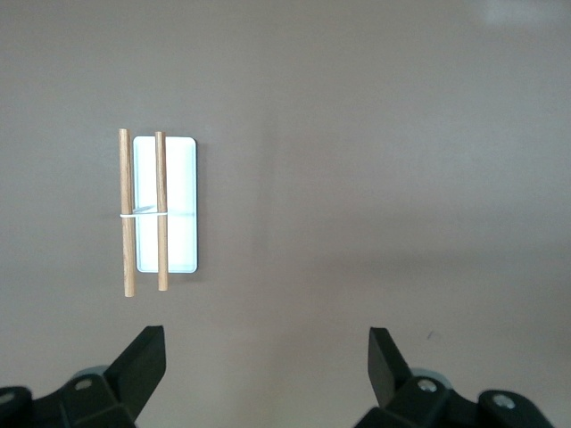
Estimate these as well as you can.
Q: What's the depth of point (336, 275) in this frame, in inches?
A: around 25.3 in
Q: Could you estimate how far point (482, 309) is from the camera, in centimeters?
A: around 66.4 cm
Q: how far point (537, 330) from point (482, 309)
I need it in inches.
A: around 4.9 in
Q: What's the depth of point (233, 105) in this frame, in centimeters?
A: around 59.9 cm
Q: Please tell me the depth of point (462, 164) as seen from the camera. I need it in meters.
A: around 0.630 m
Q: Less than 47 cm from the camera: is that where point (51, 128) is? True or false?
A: false
